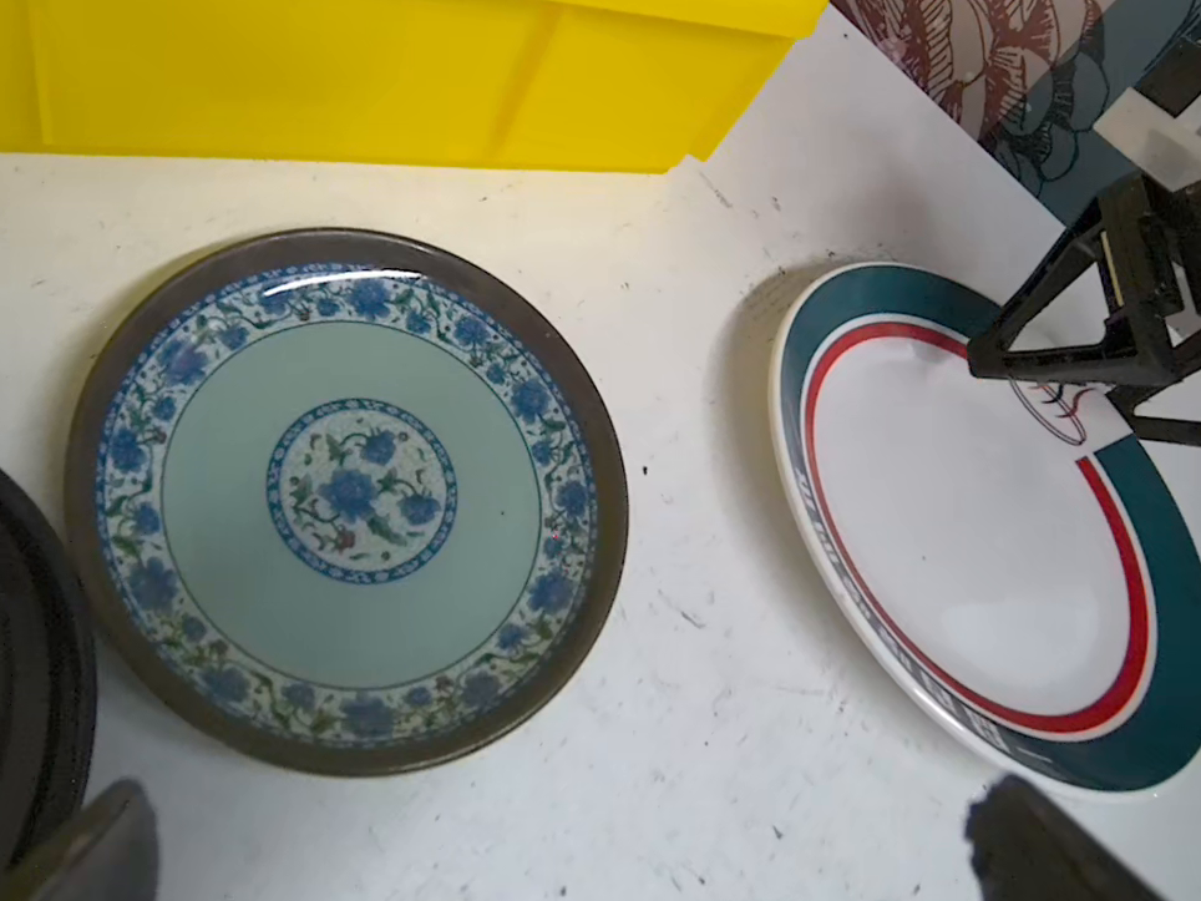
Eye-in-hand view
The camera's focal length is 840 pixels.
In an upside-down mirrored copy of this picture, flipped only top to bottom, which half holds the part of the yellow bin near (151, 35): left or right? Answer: Left.
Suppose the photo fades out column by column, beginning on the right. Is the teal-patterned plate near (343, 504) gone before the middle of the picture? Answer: No.
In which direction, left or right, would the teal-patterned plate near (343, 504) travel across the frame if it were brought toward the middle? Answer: Right.
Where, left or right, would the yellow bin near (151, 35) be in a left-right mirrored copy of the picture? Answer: Right.
